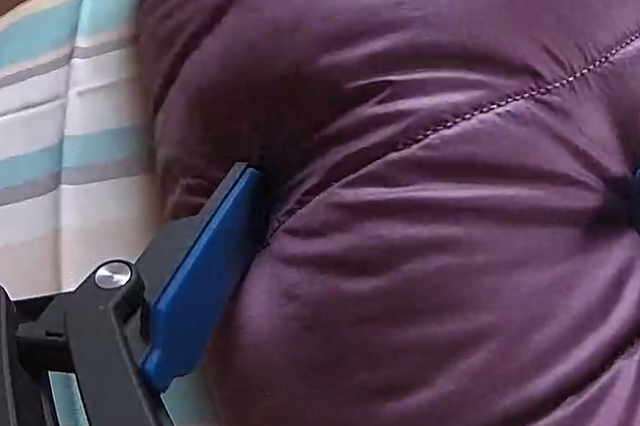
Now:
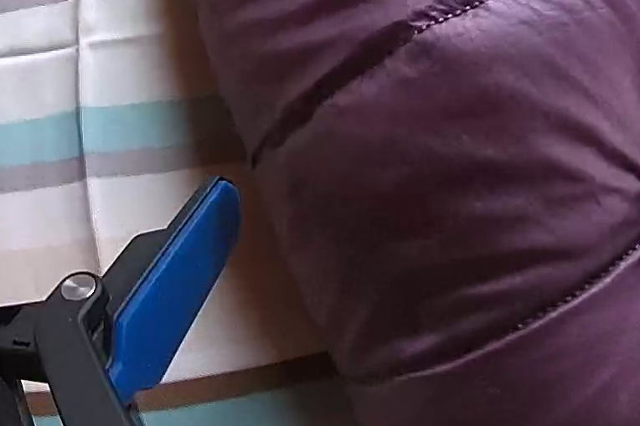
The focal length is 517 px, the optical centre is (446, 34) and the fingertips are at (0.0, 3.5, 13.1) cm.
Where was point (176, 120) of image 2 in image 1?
[135, 139]
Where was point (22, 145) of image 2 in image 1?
[24, 169]
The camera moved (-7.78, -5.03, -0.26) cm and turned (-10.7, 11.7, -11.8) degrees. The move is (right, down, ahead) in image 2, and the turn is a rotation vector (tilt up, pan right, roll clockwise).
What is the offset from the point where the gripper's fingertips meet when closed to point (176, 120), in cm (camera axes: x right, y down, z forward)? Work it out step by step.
In image 1: (135, 139)
Lens distortion: too large to triangulate
Estimated depth ≈ 16.0 cm
Right of the camera ≈ -9.4 cm
Down from the camera ≈ 3.0 cm
From the fingertips = (right, down, depth) - fingertips = (-9.4, 3.0, 16.0) - (0.0, 3.5, 13.1) = (-9.4, -0.5, 2.9) cm
Would the fingertips close on that exact spot? no
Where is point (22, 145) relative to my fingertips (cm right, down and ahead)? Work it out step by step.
In image 1: (24, 169)
Lens distortion: too large to triangulate
Estimated depth ≈ 13.4 cm
Right of the camera ≈ -15.1 cm
Down from the camera ≈ 3.9 cm
From the fingertips = (right, down, depth) - fingertips = (-15.1, 3.9, 13.4) - (0.0, 3.5, 13.1) = (-15.1, 0.4, 0.3) cm
Would the fingertips close on that exact spot? no
